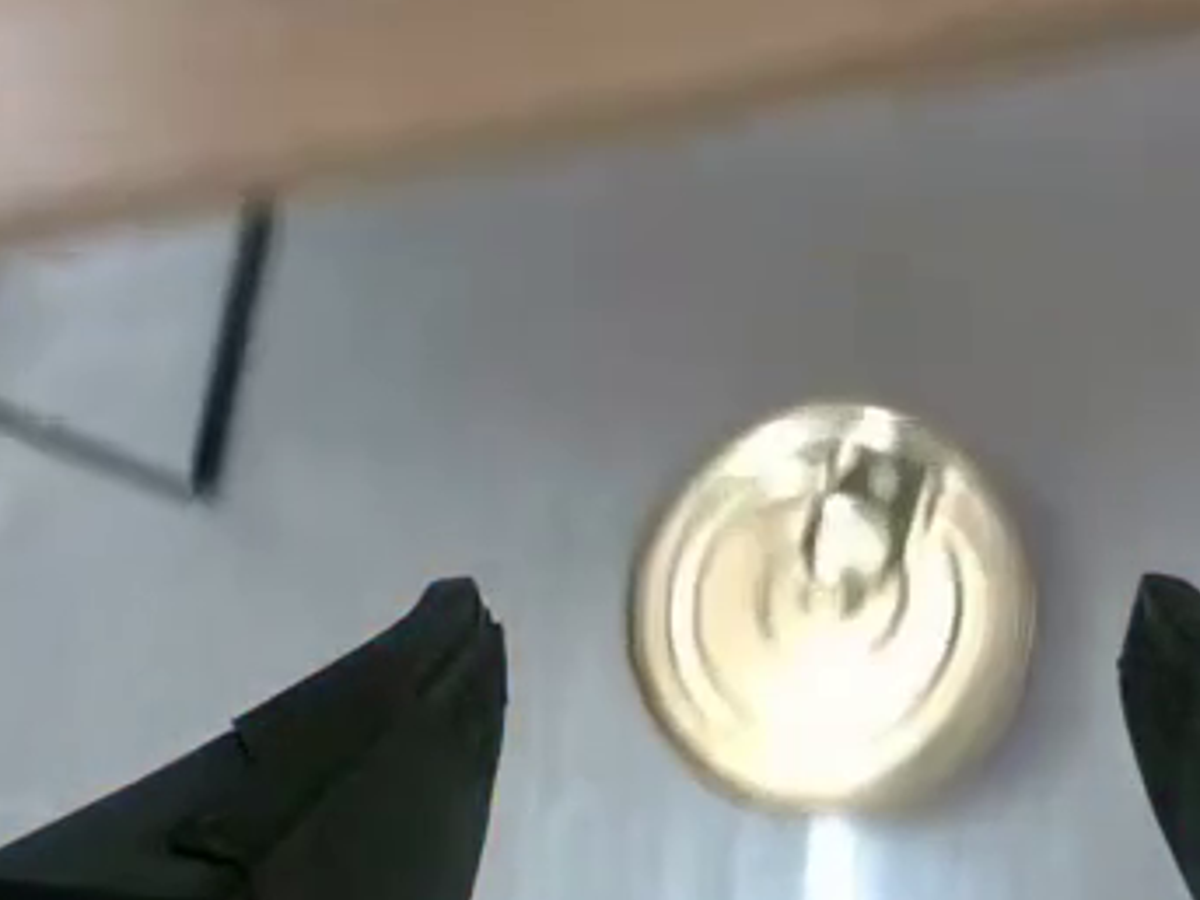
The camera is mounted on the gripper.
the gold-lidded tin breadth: 100 millimetres.
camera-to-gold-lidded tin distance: 282 millimetres.
